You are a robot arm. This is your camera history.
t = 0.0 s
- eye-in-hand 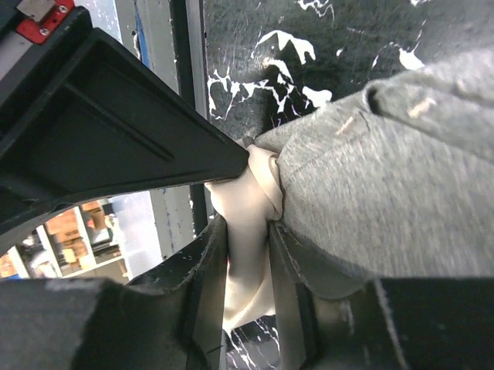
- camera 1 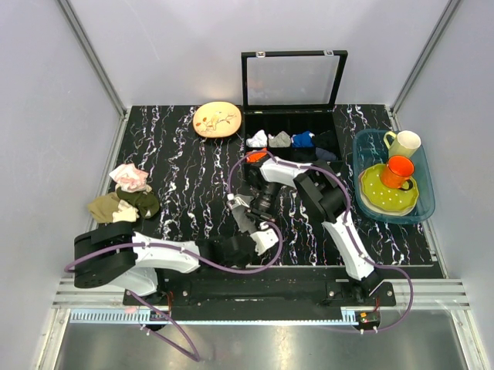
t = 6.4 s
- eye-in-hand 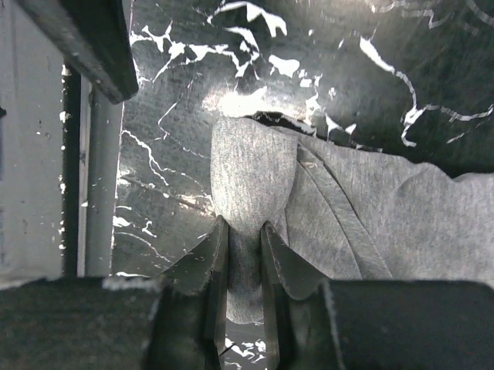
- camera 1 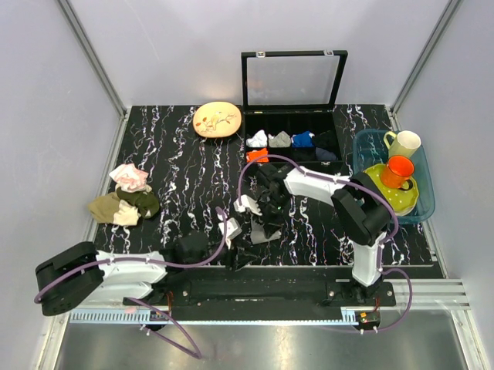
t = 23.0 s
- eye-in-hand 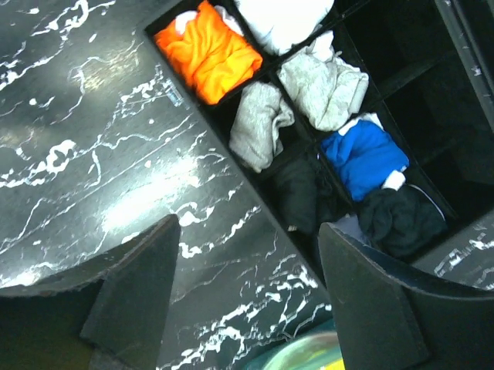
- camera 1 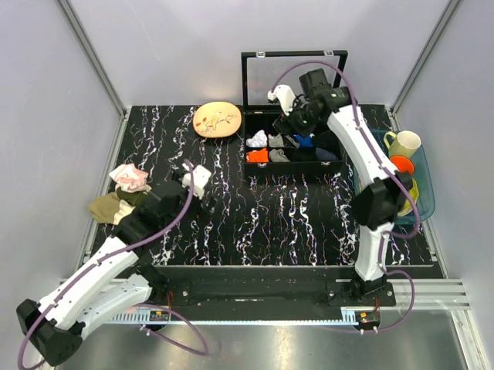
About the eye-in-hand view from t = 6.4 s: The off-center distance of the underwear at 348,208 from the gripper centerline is 5 cm to the right.
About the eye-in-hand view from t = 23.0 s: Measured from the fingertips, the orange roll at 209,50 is 19 cm away.
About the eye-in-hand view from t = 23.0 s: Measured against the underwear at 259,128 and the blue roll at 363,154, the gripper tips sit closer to the underwear.
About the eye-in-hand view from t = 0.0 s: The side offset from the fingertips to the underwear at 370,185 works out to 4 cm to the right.
